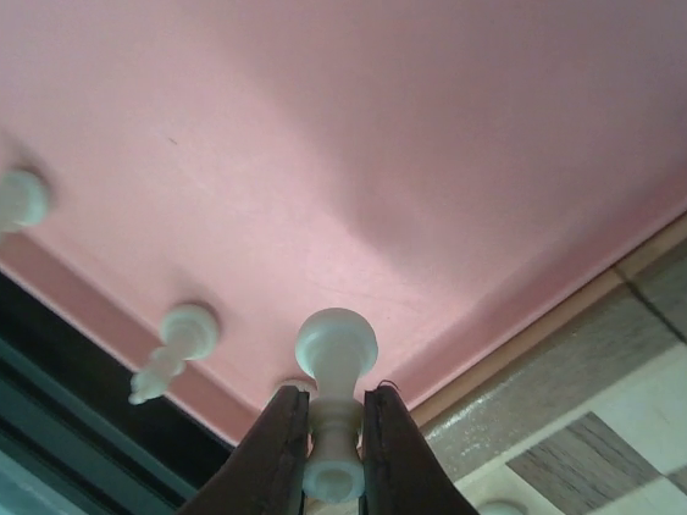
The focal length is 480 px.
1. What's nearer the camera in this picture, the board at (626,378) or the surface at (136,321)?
Looks like the board at (626,378).
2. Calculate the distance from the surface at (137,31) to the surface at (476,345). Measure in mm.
roughly 130 millimetres
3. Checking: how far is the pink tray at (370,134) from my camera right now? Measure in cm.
I'd say 12.9 centimetres.
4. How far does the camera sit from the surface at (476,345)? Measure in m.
About 0.142 metres from the camera.
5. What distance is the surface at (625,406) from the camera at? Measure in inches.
I'd say 5.0 inches.
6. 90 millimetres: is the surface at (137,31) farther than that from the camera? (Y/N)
Y
